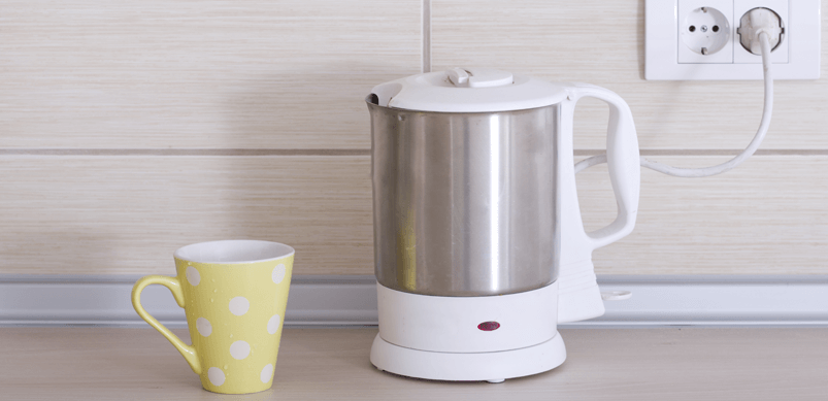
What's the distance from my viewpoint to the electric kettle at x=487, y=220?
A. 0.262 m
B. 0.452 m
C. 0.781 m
C
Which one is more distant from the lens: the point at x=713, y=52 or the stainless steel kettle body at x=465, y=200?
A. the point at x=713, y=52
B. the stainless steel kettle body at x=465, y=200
A
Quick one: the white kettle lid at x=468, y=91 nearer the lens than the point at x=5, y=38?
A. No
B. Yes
B
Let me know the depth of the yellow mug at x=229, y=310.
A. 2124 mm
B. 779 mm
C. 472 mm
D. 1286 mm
B
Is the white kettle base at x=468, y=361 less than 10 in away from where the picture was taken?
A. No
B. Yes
A
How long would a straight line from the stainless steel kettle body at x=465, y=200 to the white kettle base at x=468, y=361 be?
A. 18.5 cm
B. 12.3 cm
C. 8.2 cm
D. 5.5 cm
B
